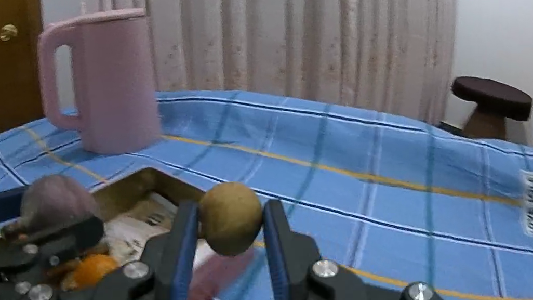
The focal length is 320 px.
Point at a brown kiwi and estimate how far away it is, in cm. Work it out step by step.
Pixel: (230, 225)
Edges: (230, 182), (230, 256)
Size in pixels = 256 - 182 = 74 px
Real size ≈ 2.8 cm
Depth = focal length · real size / size in pixels = 320 · 2.8 / 74 = 12.1 cm
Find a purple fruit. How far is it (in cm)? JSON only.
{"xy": [58, 203], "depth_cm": 14.9}
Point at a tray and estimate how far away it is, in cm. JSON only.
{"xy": [133, 185], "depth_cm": 33.2}
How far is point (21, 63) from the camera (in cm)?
94.5
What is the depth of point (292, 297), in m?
0.071
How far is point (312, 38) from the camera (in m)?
1.407
